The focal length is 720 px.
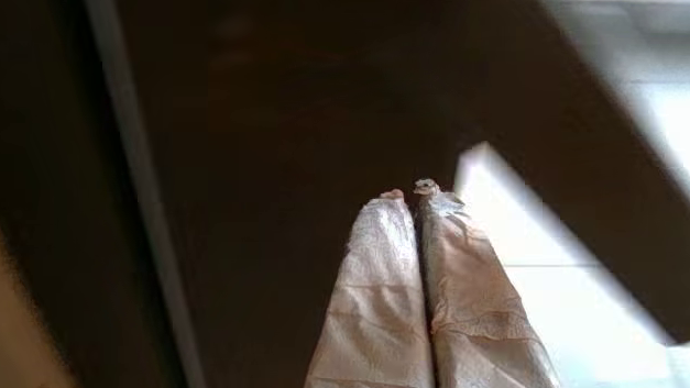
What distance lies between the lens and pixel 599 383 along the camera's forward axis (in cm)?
124.1

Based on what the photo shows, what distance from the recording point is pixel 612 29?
192.7cm

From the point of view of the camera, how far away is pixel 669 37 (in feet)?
6.26

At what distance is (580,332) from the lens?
1312mm
